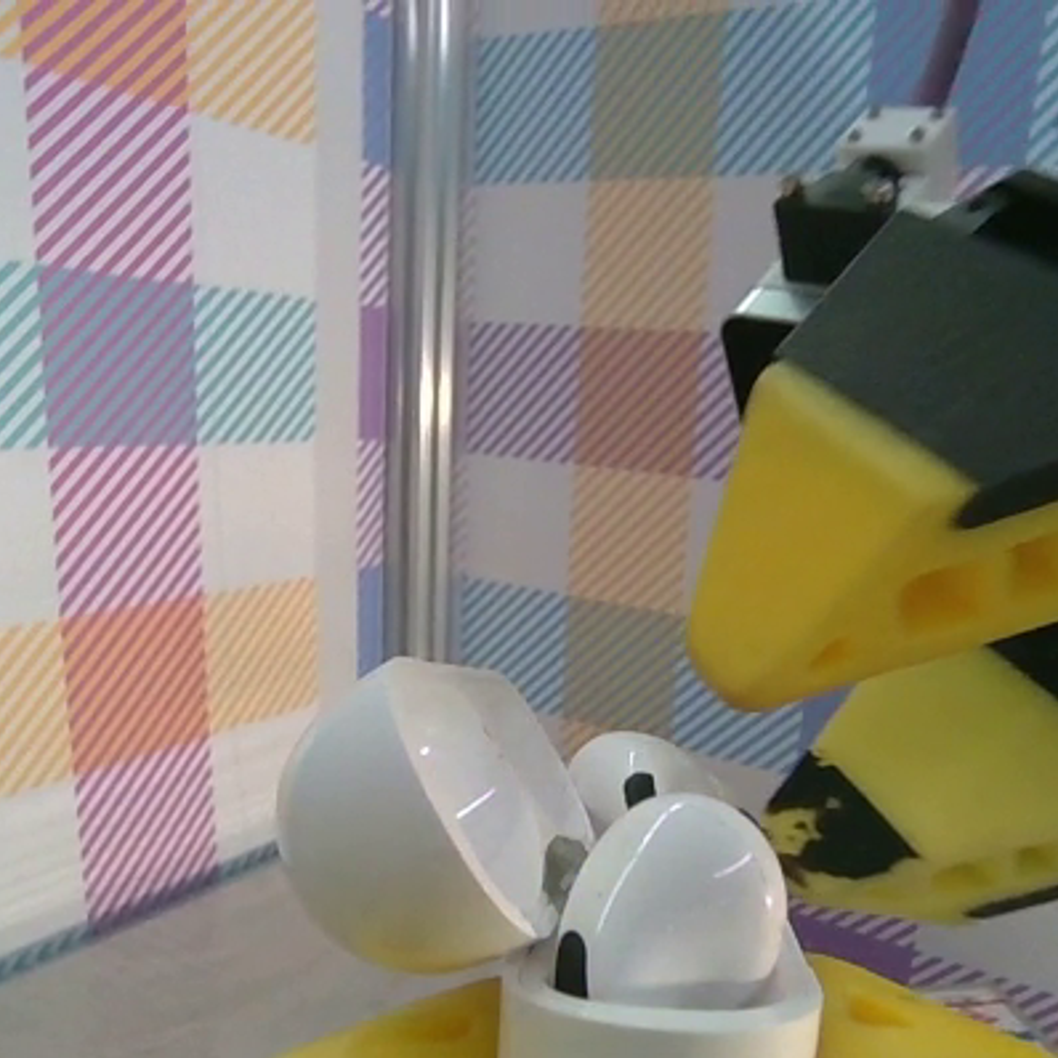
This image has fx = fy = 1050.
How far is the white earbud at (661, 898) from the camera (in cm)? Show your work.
True size: about 1.4 cm
Endpoints: (571, 892), (786, 908)
Size in the image = sqrt((786 - 571)^2 + (908 - 892)^2) = 216 px
Depth = focal length * true size / size in the image = 1050 * 1.4 / 216 = 6.8 cm
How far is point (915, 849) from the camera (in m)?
0.158
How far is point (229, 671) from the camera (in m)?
0.644
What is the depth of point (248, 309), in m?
0.612
